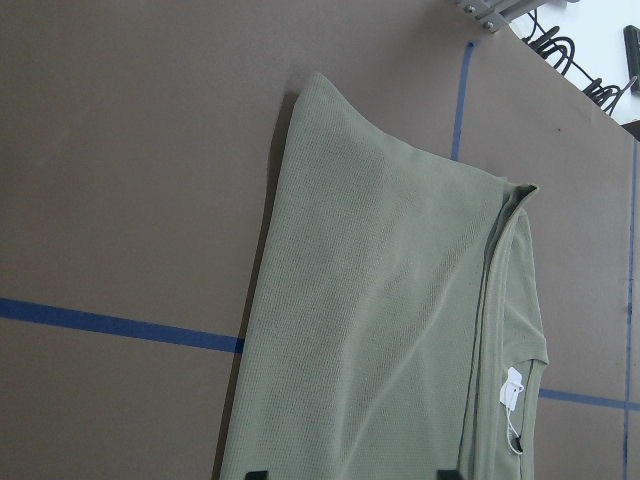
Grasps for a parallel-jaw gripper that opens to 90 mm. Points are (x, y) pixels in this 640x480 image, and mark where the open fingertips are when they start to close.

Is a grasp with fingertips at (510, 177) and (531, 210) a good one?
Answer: Yes

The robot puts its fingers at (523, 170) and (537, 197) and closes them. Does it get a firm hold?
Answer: No

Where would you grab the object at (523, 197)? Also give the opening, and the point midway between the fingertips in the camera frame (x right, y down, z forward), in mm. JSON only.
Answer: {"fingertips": [[510, 192], [524, 212]], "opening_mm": 31, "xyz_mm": [216, -44, 511]}

